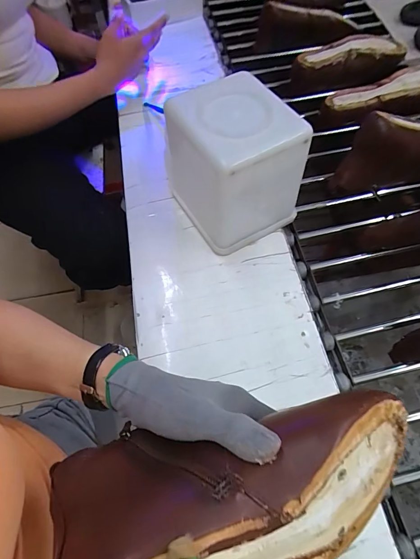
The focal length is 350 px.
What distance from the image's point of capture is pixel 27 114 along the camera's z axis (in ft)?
1.935

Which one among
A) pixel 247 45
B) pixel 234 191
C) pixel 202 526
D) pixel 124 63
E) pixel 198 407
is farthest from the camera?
pixel 247 45

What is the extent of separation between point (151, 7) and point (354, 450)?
105.9cm

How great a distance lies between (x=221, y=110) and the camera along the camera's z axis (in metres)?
0.416

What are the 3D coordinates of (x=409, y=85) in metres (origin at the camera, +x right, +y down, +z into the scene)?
(0.384, -0.373, 0.667)

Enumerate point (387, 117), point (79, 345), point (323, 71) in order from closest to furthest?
point (79, 345)
point (387, 117)
point (323, 71)

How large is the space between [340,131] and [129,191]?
1.485ft

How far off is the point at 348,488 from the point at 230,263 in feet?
1.072

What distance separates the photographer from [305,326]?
45.4cm

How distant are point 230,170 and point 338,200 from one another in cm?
30.9

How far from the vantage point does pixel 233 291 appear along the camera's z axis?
48.1 centimetres

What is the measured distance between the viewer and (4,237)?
160.7cm

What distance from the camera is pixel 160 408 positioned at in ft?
0.798

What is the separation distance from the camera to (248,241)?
514 mm

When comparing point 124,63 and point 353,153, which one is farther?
point 124,63

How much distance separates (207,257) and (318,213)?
24.2 centimetres

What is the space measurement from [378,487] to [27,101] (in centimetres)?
68.2

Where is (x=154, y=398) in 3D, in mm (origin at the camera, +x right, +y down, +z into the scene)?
(-40, 86, 250)

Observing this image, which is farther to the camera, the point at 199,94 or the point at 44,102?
the point at 44,102

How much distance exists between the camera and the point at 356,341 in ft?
2.087

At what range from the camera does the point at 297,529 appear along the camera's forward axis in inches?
7.95

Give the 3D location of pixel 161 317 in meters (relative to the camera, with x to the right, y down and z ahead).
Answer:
(-0.064, 0.051, 0.461)

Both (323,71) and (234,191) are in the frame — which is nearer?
(234,191)
